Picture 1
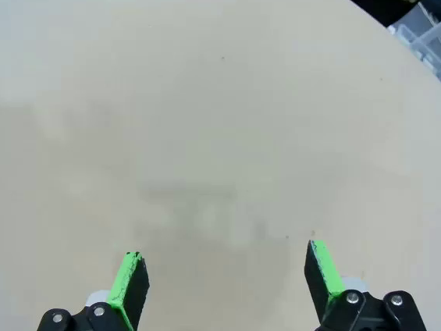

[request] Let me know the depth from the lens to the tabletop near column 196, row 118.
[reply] roughly 27.7cm
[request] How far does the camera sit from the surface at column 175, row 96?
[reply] roughly 27.7cm
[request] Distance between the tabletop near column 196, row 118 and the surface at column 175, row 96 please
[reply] roughly 3.1cm
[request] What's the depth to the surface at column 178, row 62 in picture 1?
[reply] roughly 28.2cm
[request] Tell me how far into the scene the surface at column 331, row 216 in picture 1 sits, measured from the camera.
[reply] roughly 27.2cm
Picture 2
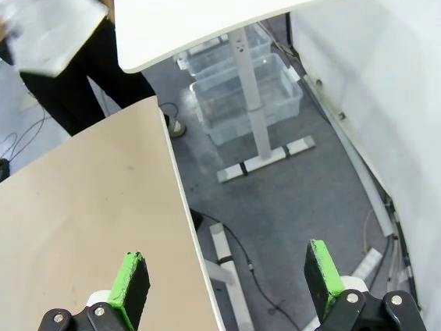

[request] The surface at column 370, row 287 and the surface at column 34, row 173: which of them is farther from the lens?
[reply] the surface at column 370, row 287
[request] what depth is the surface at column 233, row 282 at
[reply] roughly 121.6cm
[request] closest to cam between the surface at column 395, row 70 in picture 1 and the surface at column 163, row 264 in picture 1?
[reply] the surface at column 163, row 264 in picture 1
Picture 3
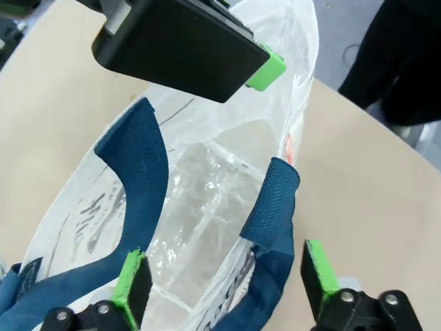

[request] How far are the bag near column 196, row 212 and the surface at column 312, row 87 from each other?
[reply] roughly 24.7cm
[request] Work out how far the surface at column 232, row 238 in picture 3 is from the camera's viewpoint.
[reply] roughly 38.8cm
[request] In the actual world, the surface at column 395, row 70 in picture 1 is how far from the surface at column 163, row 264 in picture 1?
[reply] roughly 37.8cm
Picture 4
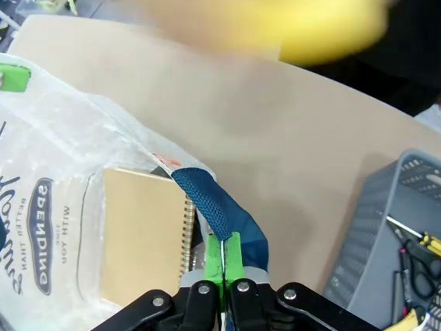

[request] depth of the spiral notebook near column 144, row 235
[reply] roughly 33.4cm
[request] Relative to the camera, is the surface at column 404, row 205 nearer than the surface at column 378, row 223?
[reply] no
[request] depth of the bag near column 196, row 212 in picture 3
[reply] roughly 40.0cm
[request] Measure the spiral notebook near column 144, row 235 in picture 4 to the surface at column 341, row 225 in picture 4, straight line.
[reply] roughly 24.7cm
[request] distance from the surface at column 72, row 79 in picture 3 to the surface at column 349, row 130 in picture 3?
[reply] roughly 49.3cm
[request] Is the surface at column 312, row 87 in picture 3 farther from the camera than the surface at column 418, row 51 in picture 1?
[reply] no
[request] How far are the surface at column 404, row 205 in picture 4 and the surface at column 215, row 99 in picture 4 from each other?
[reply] roughly 29.3cm
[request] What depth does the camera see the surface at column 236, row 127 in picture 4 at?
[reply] roughly 38.2cm
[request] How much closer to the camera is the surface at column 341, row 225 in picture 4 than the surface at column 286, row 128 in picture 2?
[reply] 122.6cm
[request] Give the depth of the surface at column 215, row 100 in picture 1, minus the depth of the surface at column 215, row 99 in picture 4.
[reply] -11.4cm
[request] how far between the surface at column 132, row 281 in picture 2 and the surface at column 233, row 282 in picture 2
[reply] roughly 121.6cm
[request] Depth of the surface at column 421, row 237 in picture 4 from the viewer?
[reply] roughly 29.0cm
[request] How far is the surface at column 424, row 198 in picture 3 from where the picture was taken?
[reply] roughly 31.9cm
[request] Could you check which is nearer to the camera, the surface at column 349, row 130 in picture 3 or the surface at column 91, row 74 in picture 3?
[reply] the surface at column 349, row 130 in picture 3
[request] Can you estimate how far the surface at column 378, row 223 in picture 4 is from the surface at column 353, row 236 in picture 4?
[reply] roughly 7.0cm
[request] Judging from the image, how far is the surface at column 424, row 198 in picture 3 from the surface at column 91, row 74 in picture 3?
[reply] roughly 58.9cm
